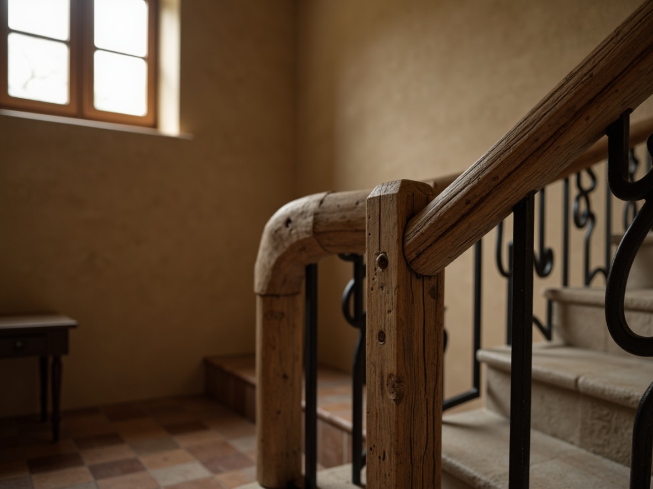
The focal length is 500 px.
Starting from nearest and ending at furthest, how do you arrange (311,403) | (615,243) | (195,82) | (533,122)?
(533,122), (311,403), (615,243), (195,82)

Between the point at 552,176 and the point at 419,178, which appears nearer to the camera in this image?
the point at 552,176

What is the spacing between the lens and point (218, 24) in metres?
4.01

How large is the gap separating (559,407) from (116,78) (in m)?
3.74

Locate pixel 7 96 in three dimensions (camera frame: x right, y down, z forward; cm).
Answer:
(-217, -100, 343)

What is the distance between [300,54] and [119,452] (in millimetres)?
3360

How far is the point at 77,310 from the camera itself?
3453 millimetres

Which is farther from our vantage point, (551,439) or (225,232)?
(225,232)

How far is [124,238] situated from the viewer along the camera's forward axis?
362 centimetres

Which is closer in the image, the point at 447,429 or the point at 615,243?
the point at 447,429

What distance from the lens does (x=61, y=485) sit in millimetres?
2240

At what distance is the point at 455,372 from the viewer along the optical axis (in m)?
3.03

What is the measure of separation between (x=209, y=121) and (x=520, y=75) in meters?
2.37

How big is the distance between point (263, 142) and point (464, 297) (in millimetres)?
2206

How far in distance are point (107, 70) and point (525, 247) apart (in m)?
3.84

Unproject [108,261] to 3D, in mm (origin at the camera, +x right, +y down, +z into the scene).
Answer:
(-1541, 119, 3568)

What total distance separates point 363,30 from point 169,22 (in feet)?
4.99

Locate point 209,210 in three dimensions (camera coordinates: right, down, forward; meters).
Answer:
(-0.93, -0.27, 3.98)

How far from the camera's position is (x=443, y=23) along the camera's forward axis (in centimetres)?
304

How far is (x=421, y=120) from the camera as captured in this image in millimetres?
3225

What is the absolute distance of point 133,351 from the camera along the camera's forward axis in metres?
3.66

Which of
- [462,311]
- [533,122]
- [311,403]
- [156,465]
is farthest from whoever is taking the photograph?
[462,311]

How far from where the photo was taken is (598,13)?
2270 millimetres
